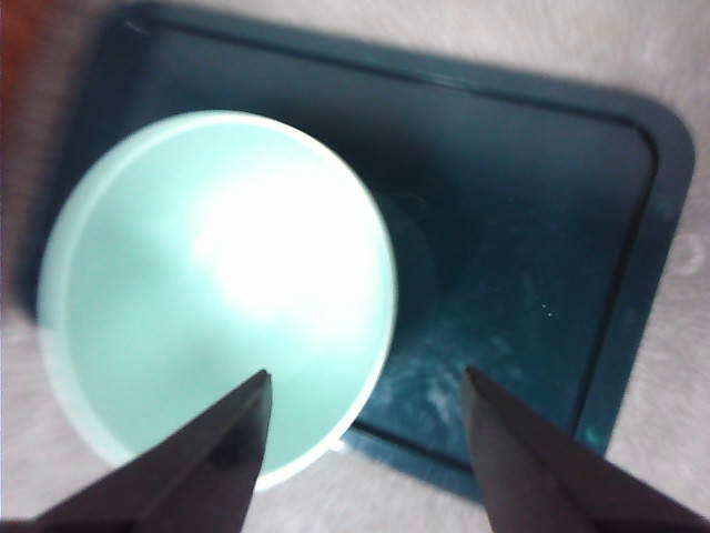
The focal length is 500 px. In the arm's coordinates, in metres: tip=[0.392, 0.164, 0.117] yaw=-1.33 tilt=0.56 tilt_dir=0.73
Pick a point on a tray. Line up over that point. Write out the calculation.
Tray: pixel (528, 191)
Spot straight below the gripper: (420, 362)
Error right in the picture ≈ 0.042 m
Error up in the picture ≈ 0.067 m
Picture right, in the arm's axes = (cos(yaw), sin(yaw)) = (cos(-1.33), sin(-1.33)) = (0.238, -0.971)
Picture up, in the arm's axes = (-sin(yaw), cos(yaw)) = (0.971, 0.238)
Move = error right × picture right + error up × picture up = 0.042 × (0.238, -0.971) + 0.067 × (0.971, 0.238) = (0.075, -0.025) m
Goal = tip + move = (0.392, 0.164) + (0.075, -0.025) = (0.467, 0.139) m
Length of the move = √(0.075² + (-0.025)²) = 0.079 m
Lined up before moving (within 0.02 m)? 0.079 ≥ 0.02, so no
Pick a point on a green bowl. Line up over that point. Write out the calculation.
Green bowl: pixel (217, 252)
Spot straight below the gripper: (420, 362)
Error right in the picture ≈ -0.087 m
Error up in the picture ≈ 0.045 m
Picture right, in the arm's axes = (cos(yaw), sin(yaw)) = (cos(-1.33), sin(-1.33)) = (0.238, -0.971)
Picture up, in the arm's axes = (-sin(yaw), cos(yaw)) = (0.971, 0.238)
Move = error right × picture right + error up × picture up = -0.087 × (0.238, -0.971) + 0.045 × (0.971, 0.238) = (0.023, 0.095) m
Goal = tip + move = (0.392, 0.164) + (0.023, 0.095) = (0.415, 0.259) m
Length of the move = √(0.023² + 0.095²) = 0.098 m
Lined up before moving (within 0.02 m)? 0.098 ≥ 0.02, so no
